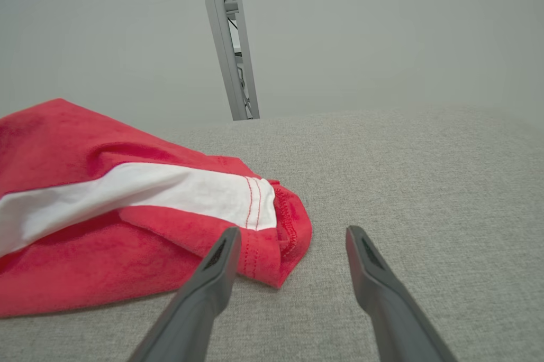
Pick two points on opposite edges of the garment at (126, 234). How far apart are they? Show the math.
Physical size ≈ 10.6 cm
Edge pixels: (114, 120), (133, 297)
Size in the image = √((133 − 114)² + (297 − 120)²) = 178 px
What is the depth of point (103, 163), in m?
0.140
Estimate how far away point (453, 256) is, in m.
0.154
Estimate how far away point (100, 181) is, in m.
0.138
